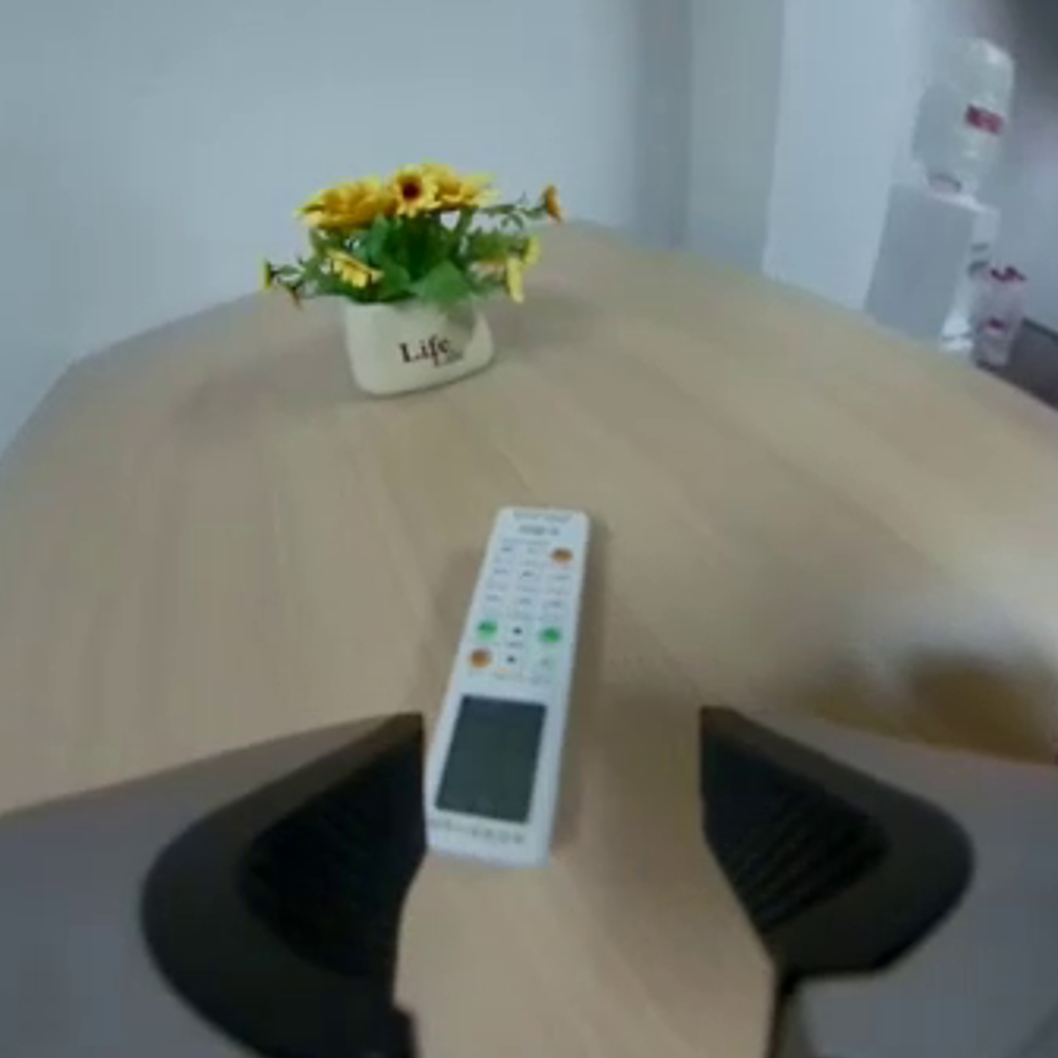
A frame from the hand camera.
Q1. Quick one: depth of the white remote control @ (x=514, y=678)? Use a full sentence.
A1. The camera is separated from the white remote control @ (x=514, y=678) by 6.9 inches.

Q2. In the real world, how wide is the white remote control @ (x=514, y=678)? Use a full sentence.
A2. Edge to edge, the white remote control @ (x=514, y=678) spans 1.9 inches.

